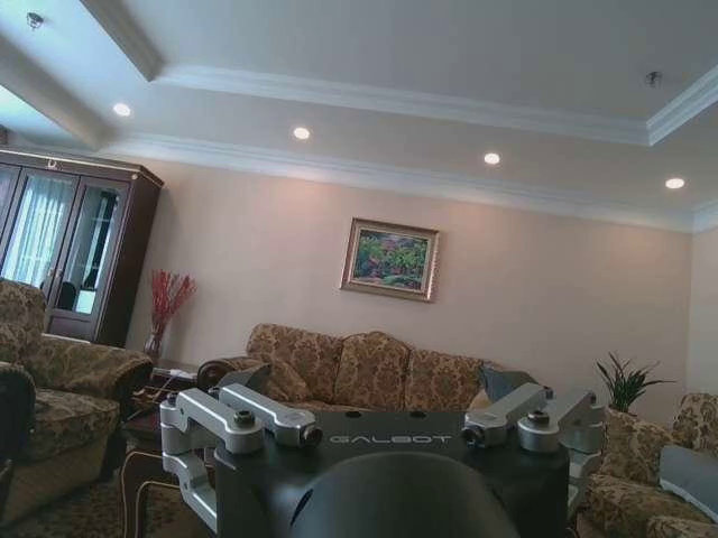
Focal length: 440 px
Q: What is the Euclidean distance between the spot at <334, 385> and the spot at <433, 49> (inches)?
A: Close to 94.4 inches.
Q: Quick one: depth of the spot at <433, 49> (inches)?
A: Approximately 98.8 inches.
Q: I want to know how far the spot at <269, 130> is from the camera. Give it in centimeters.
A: Roughly 361.3 centimeters from the viewpoint.
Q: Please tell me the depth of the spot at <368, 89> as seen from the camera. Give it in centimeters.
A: 299.6 centimeters, roughly.
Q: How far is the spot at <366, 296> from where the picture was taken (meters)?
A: I'd say 3.802 meters.
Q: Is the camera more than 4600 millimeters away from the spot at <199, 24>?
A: no
